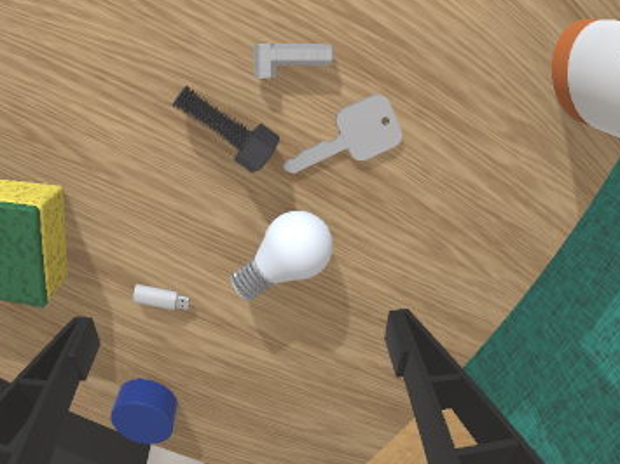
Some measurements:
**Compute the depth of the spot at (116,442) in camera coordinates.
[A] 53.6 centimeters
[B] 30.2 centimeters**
[A]

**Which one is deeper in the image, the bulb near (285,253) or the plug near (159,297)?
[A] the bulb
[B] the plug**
[B]

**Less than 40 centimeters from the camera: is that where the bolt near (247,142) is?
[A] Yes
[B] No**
[A]

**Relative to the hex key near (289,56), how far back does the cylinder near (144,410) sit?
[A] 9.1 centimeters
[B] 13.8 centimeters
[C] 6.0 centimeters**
[C]

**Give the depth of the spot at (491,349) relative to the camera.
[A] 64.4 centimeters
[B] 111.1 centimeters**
[A]

